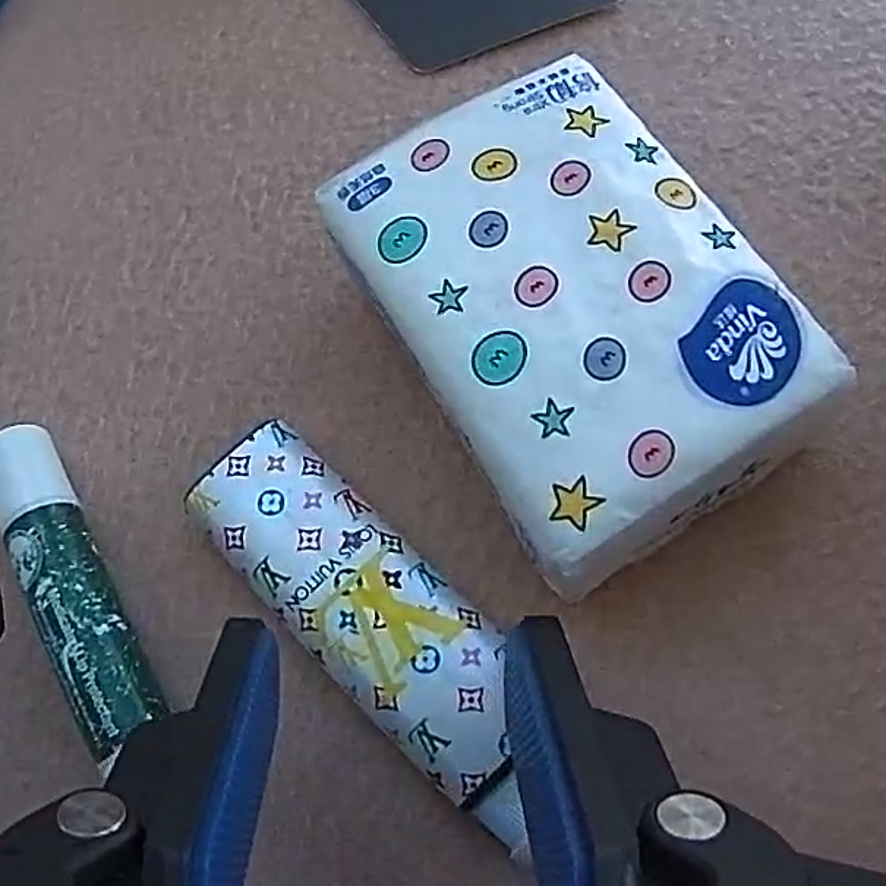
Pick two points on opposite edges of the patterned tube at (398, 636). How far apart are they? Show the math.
True span ~ 2.3 cm
Endpoints: (342, 690), (451, 587)
Span in the image = sqrt((451 - 342)**2 + (690 - 587)**2) = 150 px
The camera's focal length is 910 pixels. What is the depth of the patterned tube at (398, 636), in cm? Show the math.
Distance from the camera = focal length * true span / span in the image = 910 * 2.3 / 150 = 14.0 cm
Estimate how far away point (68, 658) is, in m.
0.14
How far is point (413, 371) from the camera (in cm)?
15.9
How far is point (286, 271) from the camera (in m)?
0.17
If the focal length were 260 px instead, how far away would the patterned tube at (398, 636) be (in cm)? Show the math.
Distance from the camera = focal length * true span / span in the image = 260 * 2.3 / 150 = 4.0 cm
